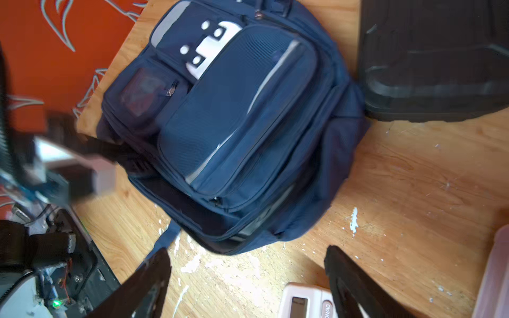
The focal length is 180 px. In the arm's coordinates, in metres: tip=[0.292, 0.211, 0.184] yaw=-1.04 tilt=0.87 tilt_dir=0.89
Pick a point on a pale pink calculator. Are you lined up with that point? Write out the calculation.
Pale pink calculator: pixel (303, 301)
Going straight down, the gripper lands at: (289, 234)
Offset right in the picture ≈ 0.010 m
Offset up in the picture ≈ -0.063 m
Picture right, in the arm's axes = (cos(yaw), sin(yaw)) = (cos(-1.04), sin(-1.04)) = (0.506, -0.862)
Picture up, in the arm's axes = (-sin(yaw), cos(yaw)) = (0.862, 0.506)
Move = offset right × picture right + offset up × picture up = 0.010 × (0.506, -0.862) + (-0.063) × (0.862, 0.506) = (-0.049, -0.040) m
Goal = tip + move = (0.292, 0.211) + (-0.049, -0.040) = (0.243, 0.171) m
Distance to move = √((-0.049)² + (-0.040)²) = 0.063 m
Lined up (within 0.02 m)? 0.063 ≥ 0.02, so no
